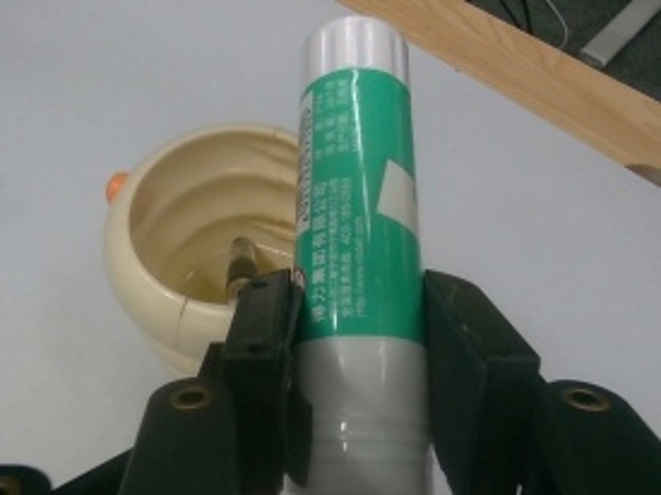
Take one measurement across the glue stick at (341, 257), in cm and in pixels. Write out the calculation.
Physical size ≈ 2.4 cm
Endpoints: (296, 257), (419, 257)
Apparent size = 419 - 296 = 123 px
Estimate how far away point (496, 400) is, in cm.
7.3
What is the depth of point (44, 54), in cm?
37.0
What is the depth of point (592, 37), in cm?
133.4
